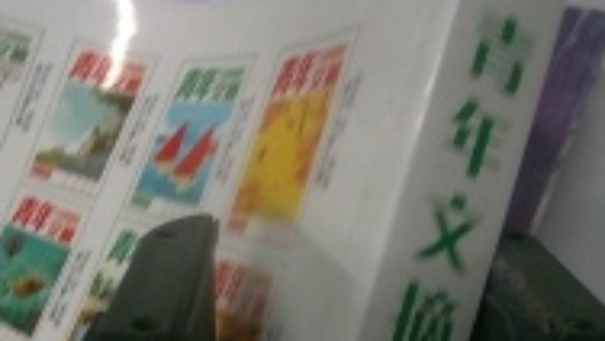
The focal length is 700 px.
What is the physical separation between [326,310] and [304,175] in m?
0.02

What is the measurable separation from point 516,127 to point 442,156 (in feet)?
0.04

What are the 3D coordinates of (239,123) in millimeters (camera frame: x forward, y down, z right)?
(132, -9, -12)

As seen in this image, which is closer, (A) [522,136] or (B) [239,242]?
(A) [522,136]

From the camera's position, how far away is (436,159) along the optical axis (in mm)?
79

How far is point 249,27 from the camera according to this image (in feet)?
0.43

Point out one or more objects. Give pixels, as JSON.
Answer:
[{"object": "purple book", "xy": [555, 78]}]

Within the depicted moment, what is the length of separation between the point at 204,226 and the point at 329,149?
2.0cm

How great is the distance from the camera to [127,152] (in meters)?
0.15

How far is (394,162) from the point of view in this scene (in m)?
0.08

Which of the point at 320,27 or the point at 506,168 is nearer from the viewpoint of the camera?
the point at 506,168

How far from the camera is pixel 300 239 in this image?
9.2cm

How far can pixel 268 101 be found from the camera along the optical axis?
0.383 feet

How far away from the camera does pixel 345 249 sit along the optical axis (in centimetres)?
8.3

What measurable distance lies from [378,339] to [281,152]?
3.5 centimetres

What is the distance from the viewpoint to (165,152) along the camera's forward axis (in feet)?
0.48

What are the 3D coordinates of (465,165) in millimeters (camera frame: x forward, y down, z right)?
(81, 0, 18)
